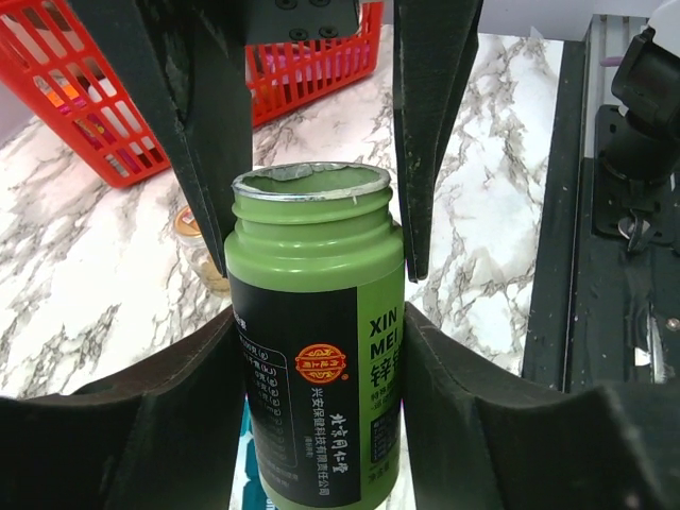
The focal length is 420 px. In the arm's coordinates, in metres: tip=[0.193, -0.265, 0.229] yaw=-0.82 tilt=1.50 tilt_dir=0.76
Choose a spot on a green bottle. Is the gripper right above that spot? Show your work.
Green bottle: at (315, 244)
Where the gripper would land: (365, 445)
Error right in the image ≈ 0.007 m (measured in the arm's xy plane; from this camera angle, the point appears left of the landing spot)
Error up in the image ≈ -0.015 m (measured in the arm's xy plane; from this camera angle, the point appears above the landing spot)
Image right, in the arm's axes = (cos(yaw), sin(yaw)) = (cos(-0.82), sin(-0.82)) = (0.682, -0.731)
Image up, in the arm's axes = (-sin(yaw), cos(yaw)) = (0.731, 0.682)
Move = error right * image right + error up * image up = 0.007 * (0.682, -0.731) + (-0.015) * (0.731, 0.682) = (-0.006, -0.015) m
Target = tip + move = (0.193, -0.265) + (-0.006, -0.015) = (0.187, -0.280) m
Length of the move = sqrt((-0.006)^2 + (-0.015)^2) = 0.016 m
Lined up (within 0.02 m)? 0.016 < 0.02, so yes
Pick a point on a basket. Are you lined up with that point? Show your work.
Basket: at (53, 64)
Where the gripper would land: (365, 445)
Error right in the image ≈ -0.249 m
Error up in the image ≈ 0.273 m
Image right, in the arm's axes = (cos(yaw), sin(yaw)) = (cos(-0.82), sin(-0.82)) = (0.682, -0.731)
Image up, in the arm's axes = (-sin(yaw), cos(yaw)) = (0.731, 0.682)
Move = error right * image right + error up * image up = -0.249 * (0.682, -0.731) + 0.273 * (0.731, 0.682) = (0.030, 0.368) m
Target = tip + move = (0.193, -0.265) + (0.030, 0.368) = (0.223, 0.103) m
Length of the move = sqrt(0.030^2 + 0.368^2) = 0.369 m
Lined up (within 0.02 m)? 0.369 >= 0.02, so no
